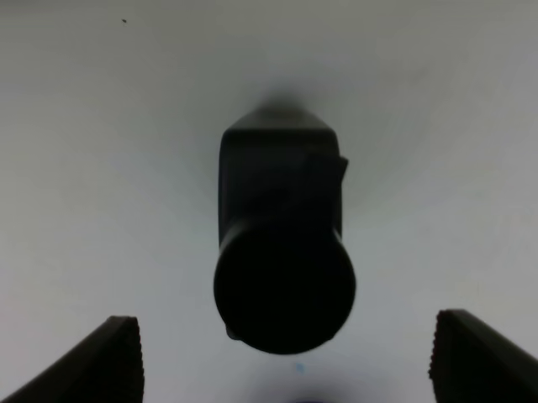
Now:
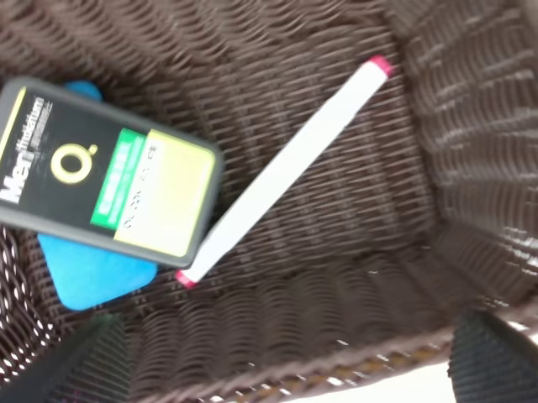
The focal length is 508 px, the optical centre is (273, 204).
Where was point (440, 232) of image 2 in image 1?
out of view
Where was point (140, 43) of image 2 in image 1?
out of view
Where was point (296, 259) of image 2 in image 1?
out of view
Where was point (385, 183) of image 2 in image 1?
out of view
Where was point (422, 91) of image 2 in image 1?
out of view
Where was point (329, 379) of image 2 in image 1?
out of view
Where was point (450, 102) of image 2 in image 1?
out of view
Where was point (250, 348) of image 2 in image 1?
out of view
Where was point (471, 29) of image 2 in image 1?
out of view
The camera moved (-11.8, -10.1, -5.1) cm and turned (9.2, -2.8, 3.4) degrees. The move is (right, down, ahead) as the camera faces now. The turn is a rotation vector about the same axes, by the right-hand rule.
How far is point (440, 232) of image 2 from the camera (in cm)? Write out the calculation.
In image 1: out of view, so can't triangulate
Depth ≈ 25.3 cm
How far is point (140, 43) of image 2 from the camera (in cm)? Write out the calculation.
In image 1: out of view, so can't triangulate
Depth ≈ 23.1 cm
